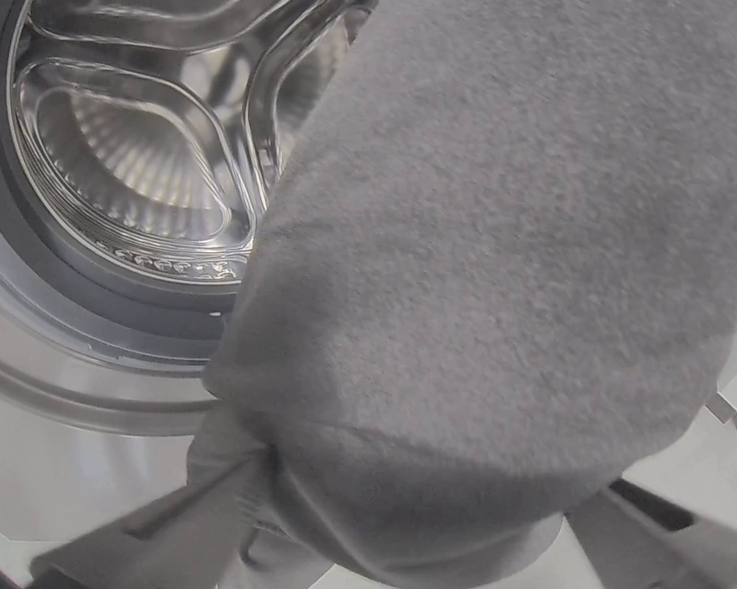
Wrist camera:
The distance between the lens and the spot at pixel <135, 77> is 11.3 inches.
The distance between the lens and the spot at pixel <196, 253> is 17.9 inches.
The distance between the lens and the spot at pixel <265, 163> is 17.1 inches.
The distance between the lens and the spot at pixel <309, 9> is 12.8 inches.
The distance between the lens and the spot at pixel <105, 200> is 13.5 inches.
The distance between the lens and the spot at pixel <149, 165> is 14.1 inches.
